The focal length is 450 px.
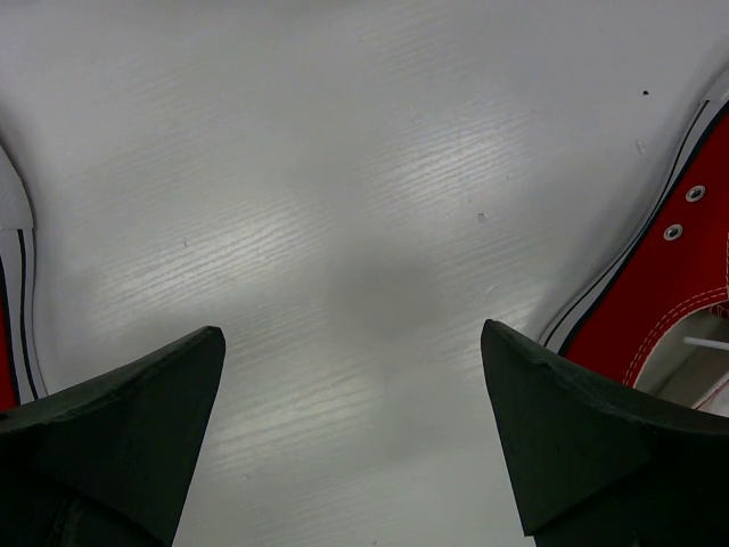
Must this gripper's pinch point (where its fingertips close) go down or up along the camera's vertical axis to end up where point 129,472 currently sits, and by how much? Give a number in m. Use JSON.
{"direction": "down", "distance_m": 0.021}

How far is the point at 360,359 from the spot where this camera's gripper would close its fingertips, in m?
0.112

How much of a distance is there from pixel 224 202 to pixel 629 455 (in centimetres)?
23.1

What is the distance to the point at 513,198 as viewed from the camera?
244 mm

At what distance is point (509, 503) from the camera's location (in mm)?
262

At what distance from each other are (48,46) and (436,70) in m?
0.215

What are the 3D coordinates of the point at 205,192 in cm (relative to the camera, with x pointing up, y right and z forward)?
(4.7, -9.0, 25.2)

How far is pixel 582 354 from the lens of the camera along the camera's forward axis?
0.697ft

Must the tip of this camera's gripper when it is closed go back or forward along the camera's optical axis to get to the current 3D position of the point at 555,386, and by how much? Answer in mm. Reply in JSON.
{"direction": "back", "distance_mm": 58}

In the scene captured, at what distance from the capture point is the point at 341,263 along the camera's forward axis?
25.2 centimetres

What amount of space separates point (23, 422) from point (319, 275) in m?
0.185

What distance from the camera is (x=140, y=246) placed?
0.842 feet

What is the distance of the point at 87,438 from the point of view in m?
0.078

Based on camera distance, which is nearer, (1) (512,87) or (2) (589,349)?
(2) (589,349)

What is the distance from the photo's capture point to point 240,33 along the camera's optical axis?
0.794 ft

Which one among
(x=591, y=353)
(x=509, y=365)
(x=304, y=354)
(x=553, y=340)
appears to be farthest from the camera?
(x=304, y=354)

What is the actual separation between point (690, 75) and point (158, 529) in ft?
0.994

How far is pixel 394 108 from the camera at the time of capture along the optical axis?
0.242 m

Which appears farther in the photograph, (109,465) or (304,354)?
(304,354)

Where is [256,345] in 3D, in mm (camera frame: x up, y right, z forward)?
(-40, -63, 259)

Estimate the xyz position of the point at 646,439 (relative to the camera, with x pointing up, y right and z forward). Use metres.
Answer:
(-0.023, 0.039, 0.062)

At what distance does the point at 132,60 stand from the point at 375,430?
24.8 cm

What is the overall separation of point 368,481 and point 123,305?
0.579 feet

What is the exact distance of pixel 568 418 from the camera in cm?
8.6

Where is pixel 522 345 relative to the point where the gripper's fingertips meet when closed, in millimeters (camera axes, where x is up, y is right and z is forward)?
(1, 46, -32)

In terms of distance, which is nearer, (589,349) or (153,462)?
(153,462)

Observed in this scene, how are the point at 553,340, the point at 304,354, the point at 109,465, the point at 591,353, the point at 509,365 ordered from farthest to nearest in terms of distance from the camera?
the point at 304,354, the point at 553,340, the point at 591,353, the point at 509,365, the point at 109,465
